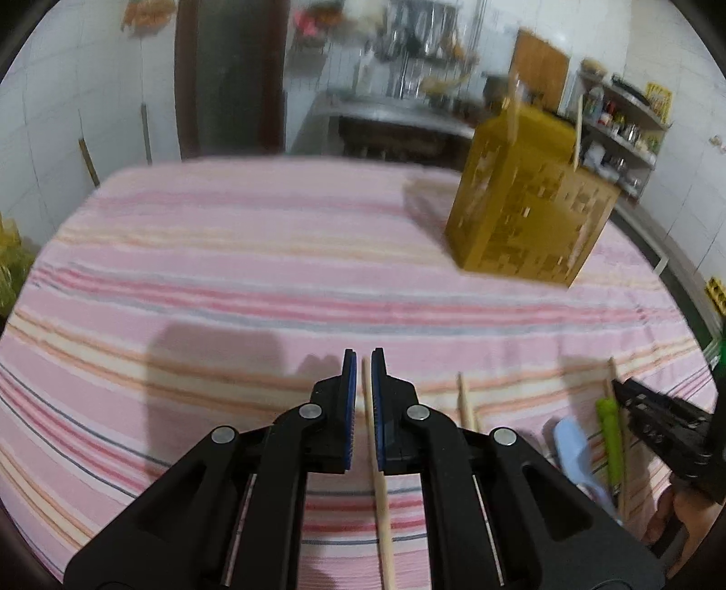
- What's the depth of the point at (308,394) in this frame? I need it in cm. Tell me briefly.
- 15.5 cm, roughly.
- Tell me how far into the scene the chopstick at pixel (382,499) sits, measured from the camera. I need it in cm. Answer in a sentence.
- It's roughly 11.7 cm from the lens.
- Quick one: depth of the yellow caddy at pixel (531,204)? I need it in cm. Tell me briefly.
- Close to 20.3 cm.
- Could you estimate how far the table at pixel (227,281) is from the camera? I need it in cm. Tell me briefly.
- Estimated at 20.4 cm.
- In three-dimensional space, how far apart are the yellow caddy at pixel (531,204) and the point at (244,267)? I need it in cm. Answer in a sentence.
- That's roughly 24.9 cm.
